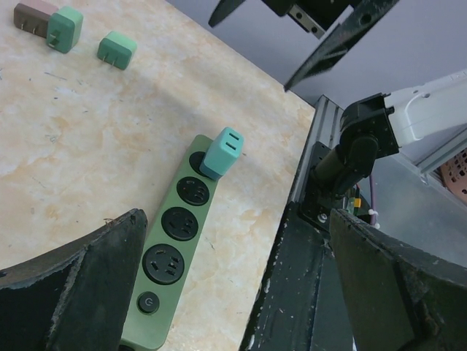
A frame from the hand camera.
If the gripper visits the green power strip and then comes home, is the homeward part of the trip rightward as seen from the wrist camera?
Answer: yes
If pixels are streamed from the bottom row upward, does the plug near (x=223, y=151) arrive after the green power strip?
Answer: yes
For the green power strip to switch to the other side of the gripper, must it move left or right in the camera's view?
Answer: right
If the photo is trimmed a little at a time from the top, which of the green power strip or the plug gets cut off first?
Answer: the plug
